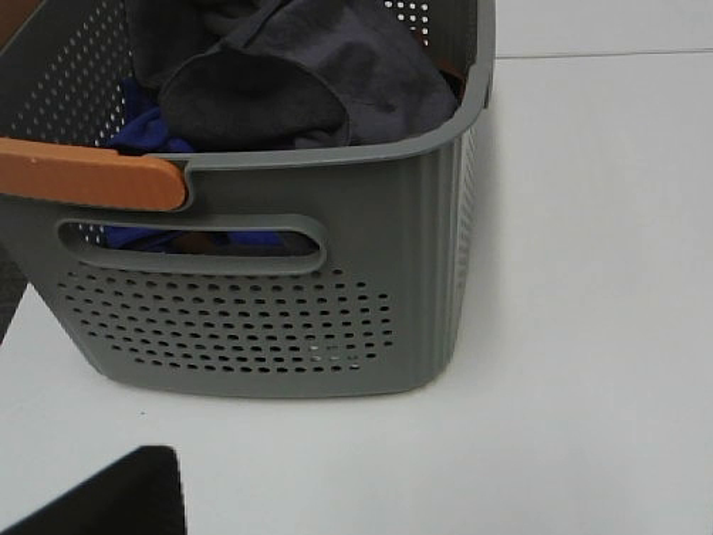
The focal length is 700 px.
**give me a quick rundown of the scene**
A grey plastic basket with perforated sides and an orange handle sits on a white surface. It holds dark grey and blue fabric items. A black shape, probably part of the gripper, pokes in at the bottom left, and the right side of the surface is clear.

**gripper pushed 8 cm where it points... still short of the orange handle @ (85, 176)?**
yes

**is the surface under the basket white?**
Yes, it's white

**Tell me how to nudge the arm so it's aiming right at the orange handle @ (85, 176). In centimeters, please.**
14.3 cm left and 2.2 cm up

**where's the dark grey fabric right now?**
In the laundry basket

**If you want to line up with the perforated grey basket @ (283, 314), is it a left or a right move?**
left

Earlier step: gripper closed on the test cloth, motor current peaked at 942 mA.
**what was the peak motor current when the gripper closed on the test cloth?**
942 mA

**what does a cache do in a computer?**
It keeps recently or frequently used data somewhere fast so it can be fetched again quickly.

